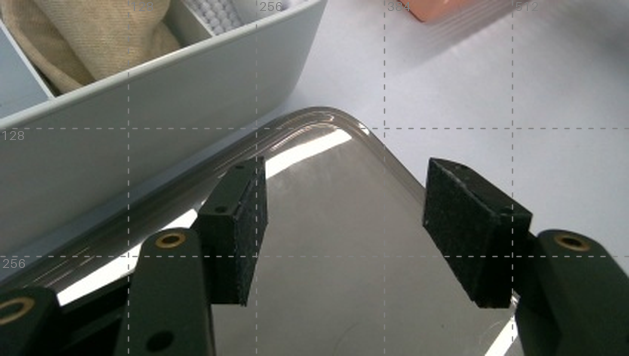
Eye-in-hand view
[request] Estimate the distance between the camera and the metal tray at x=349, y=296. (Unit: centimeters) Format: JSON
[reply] {"estimate_cm": 15.2}
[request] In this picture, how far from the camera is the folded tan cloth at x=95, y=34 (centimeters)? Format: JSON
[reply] {"estimate_cm": 11.3}
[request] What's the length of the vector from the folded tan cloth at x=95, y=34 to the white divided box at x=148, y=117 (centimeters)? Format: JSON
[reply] {"estimate_cm": 3.6}
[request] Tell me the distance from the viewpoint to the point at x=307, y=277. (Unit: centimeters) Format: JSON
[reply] {"estimate_cm": 15.1}
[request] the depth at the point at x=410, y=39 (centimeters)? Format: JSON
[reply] {"estimate_cm": 24.6}
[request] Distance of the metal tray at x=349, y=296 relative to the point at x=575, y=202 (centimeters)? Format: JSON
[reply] {"estimate_cm": 17.7}
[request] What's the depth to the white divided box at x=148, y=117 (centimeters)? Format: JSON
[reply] {"estimate_cm": 11.1}
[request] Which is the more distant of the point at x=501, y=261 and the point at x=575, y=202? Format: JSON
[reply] {"estimate": "point at x=575, y=202"}
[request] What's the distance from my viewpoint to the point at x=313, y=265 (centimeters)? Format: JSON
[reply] {"estimate_cm": 15.5}
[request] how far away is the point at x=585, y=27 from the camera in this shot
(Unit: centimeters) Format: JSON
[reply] {"estimate_cm": 31.7}
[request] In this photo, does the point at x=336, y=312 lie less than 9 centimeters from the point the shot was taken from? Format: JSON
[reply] {"estimate": false}
